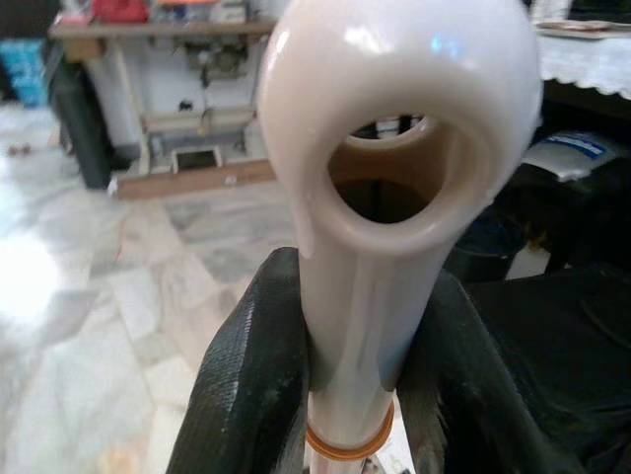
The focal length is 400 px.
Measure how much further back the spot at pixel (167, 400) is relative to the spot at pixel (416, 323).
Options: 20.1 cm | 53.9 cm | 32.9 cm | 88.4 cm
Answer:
88.4 cm
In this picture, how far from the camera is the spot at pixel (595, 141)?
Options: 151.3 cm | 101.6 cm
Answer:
101.6 cm
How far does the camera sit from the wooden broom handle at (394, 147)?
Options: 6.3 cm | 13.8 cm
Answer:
6.3 cm
